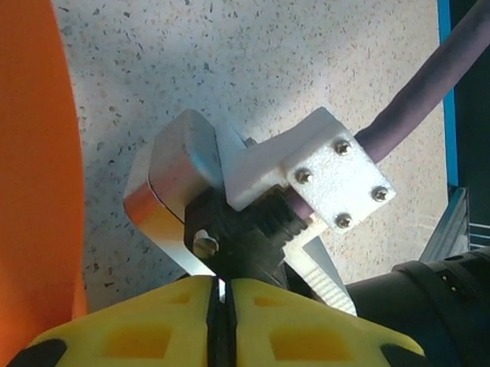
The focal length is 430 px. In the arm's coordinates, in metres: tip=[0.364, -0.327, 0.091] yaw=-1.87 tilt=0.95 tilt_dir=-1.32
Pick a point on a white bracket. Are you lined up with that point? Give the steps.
White bracket: pixel (326, 171)
Where the gripper would land if lowered straight down: (45, 233)
Offset right in the image ≈ 0.007 m
Offset up in the image ≈ 0.027 m
Image right, in the arm's axes = (cos(yaw), sin(yaw)) = (cos(-1.87), sin(-1.87)) = (-0.295, -0.956)
Image up, in the arm's axes = (-sin(yaw), cos(yaw)) = (0.956, -0.295)
Move = offset right × image right + offset up × image up = 0.007 × (-0.295, -0.956) + 0.027 × (0.956, -0.295) = (0.024, -0.015) m
Target = tip + move = (0.364, -0.327) + (0.024, -0.015) = (0.388, -0.342) m
Length of the move = √(0.024² + (-0.015)²) = 0.028 m
Lined up (within 0.02 m)? 0.028 ≥ 0.02, so no
